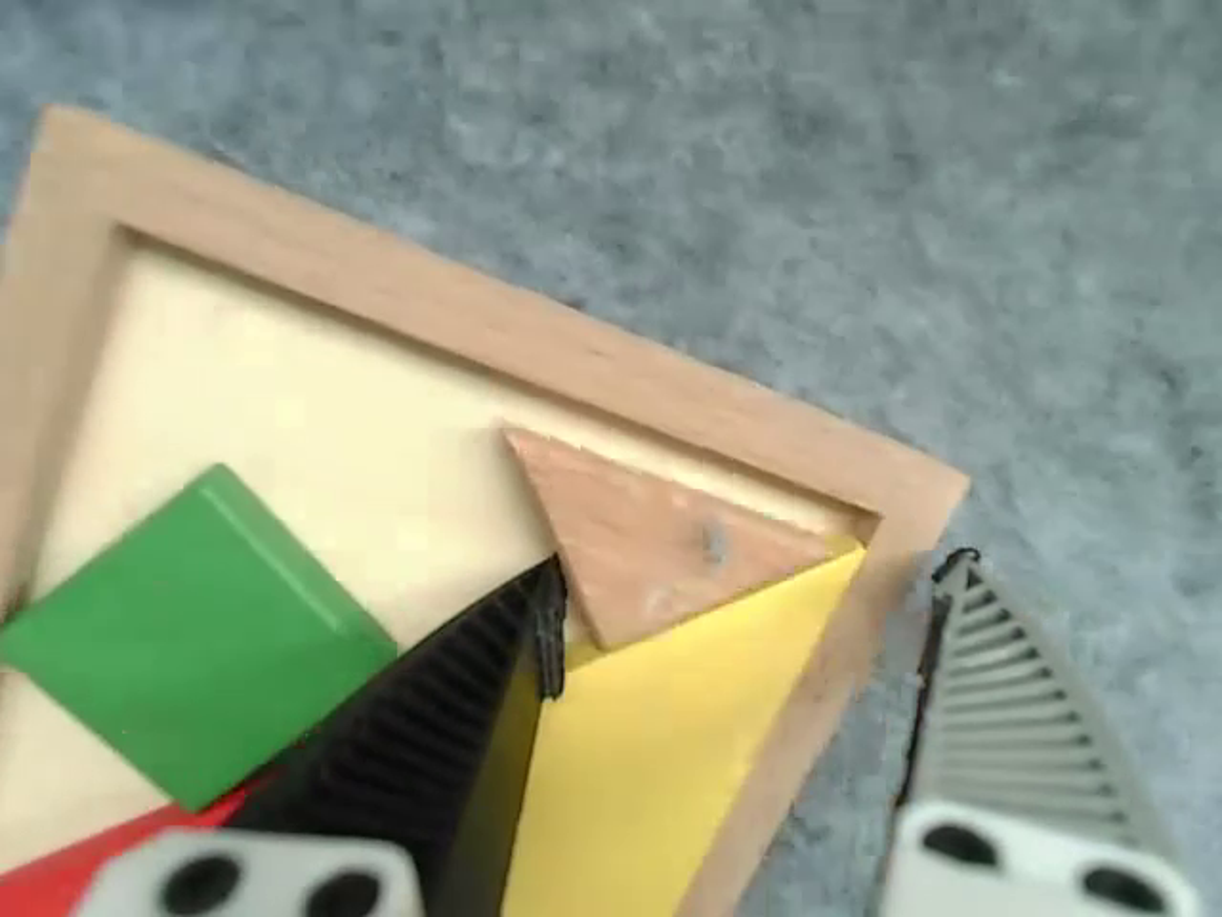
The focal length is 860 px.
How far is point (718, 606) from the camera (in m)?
0.117
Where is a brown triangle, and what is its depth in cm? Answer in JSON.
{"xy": [655, 553], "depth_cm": 11.5}
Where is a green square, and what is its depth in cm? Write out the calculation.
Position in the image: (201, 640)
Edge pixels: (94, 730), (306, 552)
Size in the image = √((306 − 94)² + (730 − 552)²) = 277 px
Physical size ≈ 3.5 cm
Depth = focal length × physical size ÷ size in the image = 860 × 3.5 ÷ 277 = 10.9 cm
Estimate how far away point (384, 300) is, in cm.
10.3
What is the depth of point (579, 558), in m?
0.113
